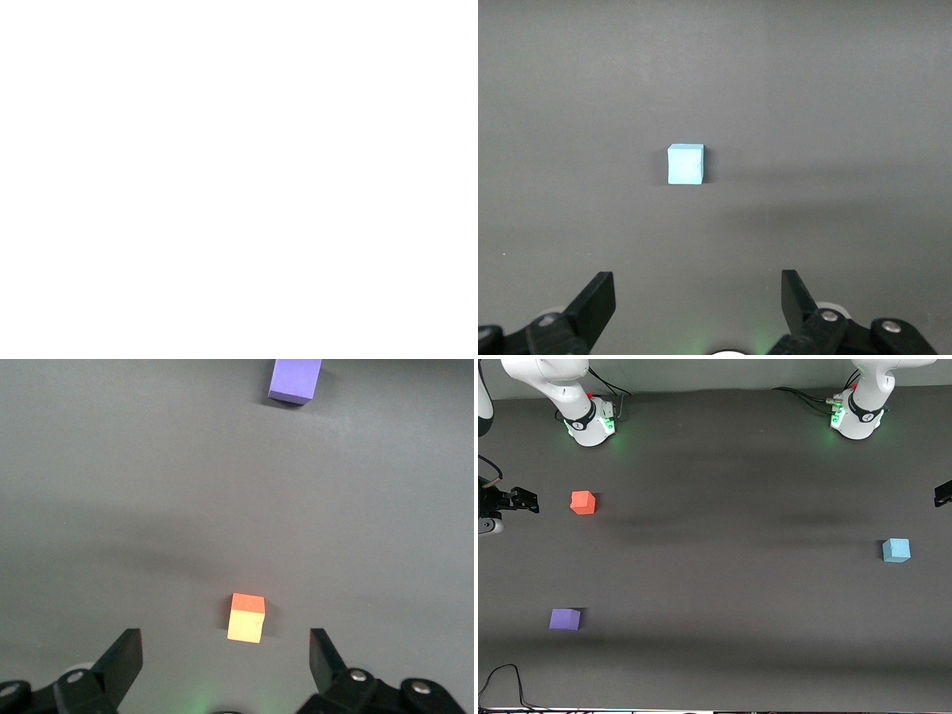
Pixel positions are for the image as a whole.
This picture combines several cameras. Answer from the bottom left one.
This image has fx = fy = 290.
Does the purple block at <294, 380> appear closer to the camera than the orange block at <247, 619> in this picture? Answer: Yes.
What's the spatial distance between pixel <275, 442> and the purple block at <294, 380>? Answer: 99 mm.
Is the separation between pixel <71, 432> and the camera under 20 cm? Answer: No.
